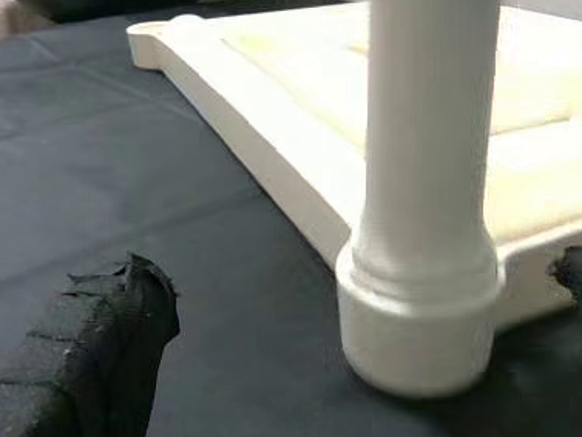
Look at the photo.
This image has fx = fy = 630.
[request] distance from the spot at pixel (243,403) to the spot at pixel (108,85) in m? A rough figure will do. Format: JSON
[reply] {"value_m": 0.44}
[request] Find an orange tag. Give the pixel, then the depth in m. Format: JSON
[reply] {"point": null, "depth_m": null}
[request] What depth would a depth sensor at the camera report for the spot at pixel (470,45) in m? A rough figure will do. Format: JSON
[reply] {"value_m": 0.16}
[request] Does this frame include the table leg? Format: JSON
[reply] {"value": true}
